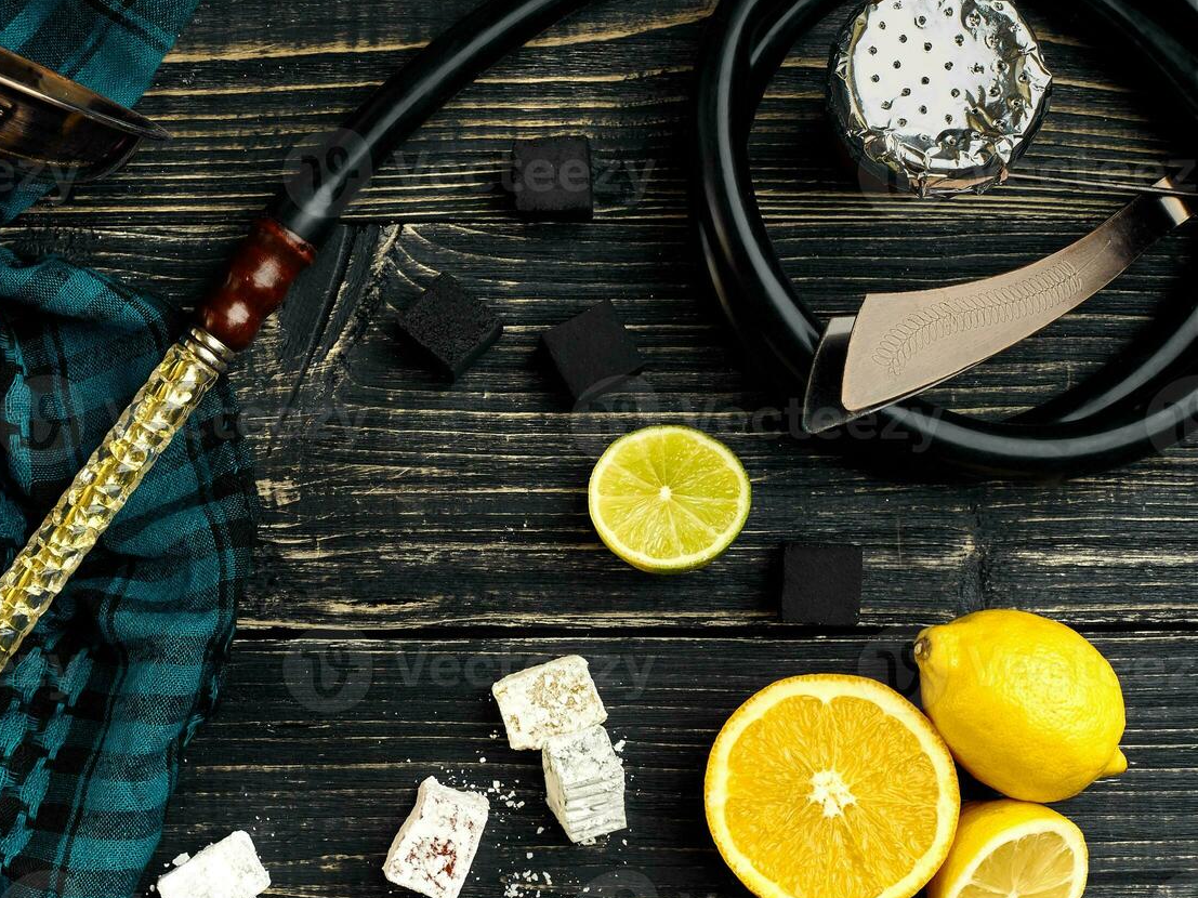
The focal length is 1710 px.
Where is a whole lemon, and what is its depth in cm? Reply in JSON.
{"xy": [1024, 702], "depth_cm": 51.0}
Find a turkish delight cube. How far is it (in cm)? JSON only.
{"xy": [438, 842], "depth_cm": 54.2}
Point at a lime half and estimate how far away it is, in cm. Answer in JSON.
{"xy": [669, 499], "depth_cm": 54.2}
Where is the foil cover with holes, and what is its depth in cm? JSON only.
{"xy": [937, 86], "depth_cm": 53.3}
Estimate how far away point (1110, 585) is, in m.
0.562
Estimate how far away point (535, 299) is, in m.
0.559
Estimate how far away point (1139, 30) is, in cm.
54.5
